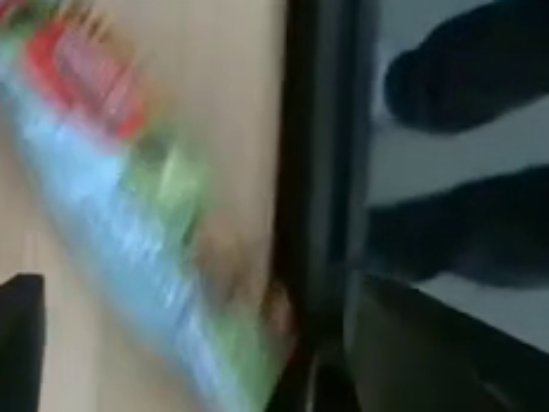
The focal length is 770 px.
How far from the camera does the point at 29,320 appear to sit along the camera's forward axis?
8.9 cm

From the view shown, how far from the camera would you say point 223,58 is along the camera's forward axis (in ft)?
0.675

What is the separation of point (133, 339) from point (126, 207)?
0.137ft

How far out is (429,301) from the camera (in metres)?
0.099

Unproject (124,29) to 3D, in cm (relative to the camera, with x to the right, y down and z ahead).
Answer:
(-3.8, -4.5, 18.9)

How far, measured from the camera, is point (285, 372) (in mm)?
216

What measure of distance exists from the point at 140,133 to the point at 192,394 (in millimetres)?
75

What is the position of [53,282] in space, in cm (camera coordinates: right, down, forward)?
(-5.5, 1.9, 18.4)

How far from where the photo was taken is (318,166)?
0.219m

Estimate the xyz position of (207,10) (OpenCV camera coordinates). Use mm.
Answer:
(-18, -52, 202)

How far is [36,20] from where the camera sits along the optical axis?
0.164 metres

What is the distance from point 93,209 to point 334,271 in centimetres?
7.6

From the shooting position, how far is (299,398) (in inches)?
8.36

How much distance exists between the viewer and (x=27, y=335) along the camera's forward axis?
8.9 cm

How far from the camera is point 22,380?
88 millimetres

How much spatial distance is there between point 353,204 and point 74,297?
0.084m

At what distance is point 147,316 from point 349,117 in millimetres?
82

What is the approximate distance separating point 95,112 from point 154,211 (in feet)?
0.090
